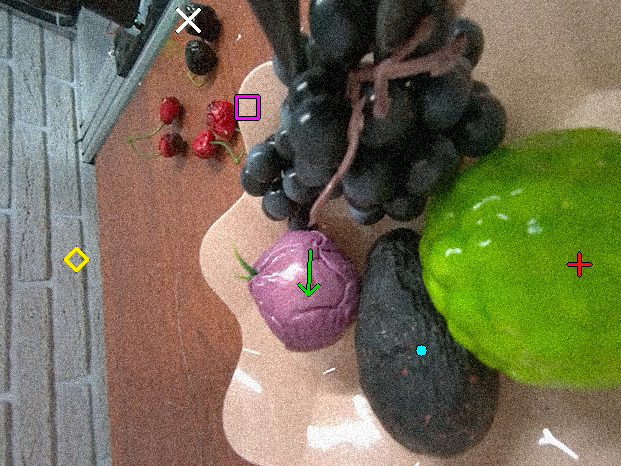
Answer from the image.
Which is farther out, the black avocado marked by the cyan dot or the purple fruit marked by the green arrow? purple fruit
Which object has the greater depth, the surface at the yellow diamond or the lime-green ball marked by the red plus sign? surface at the yellow diamond
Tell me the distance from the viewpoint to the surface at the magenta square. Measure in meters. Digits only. 0.193
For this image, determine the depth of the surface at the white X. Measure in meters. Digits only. 0.336
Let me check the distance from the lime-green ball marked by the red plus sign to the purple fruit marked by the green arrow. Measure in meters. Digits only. 0.104
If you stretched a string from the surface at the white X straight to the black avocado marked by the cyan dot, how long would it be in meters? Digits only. 0.354
